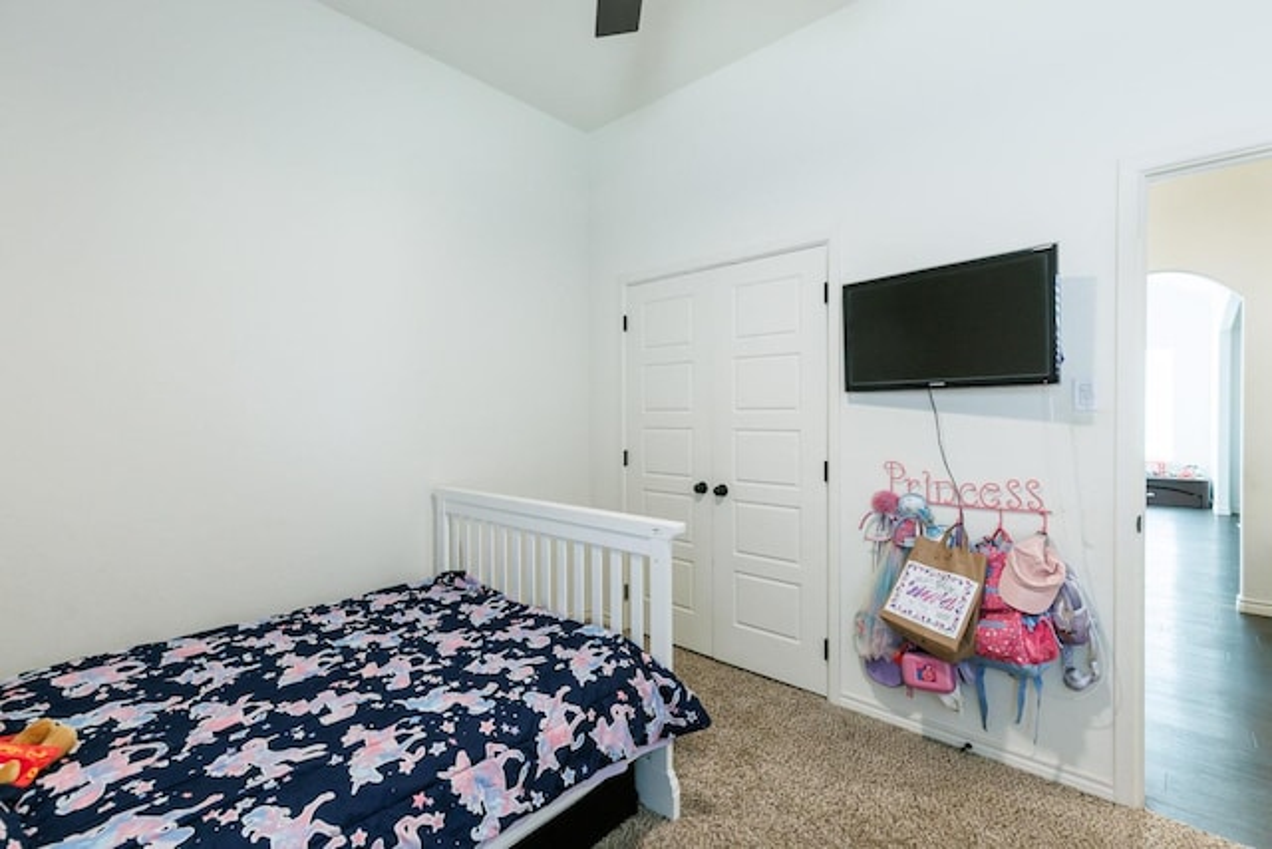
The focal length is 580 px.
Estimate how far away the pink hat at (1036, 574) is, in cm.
190.1
